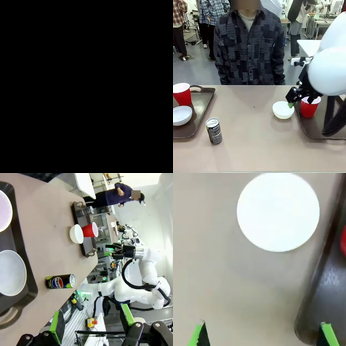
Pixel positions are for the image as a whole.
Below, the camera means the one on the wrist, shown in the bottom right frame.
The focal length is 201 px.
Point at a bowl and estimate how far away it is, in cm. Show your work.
Location: (278, 211)
Edges: (236, 211), (319, 211)
Apparent span = 319 − 236 = 83 px
Physical span ≈ 11.3 cm
Depth = focal length × physical span / apparent span = 201 × 11.3 / 83 = 27.4 cm
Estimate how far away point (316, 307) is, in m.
0.309
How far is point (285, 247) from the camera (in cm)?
26.4
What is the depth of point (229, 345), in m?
0.332
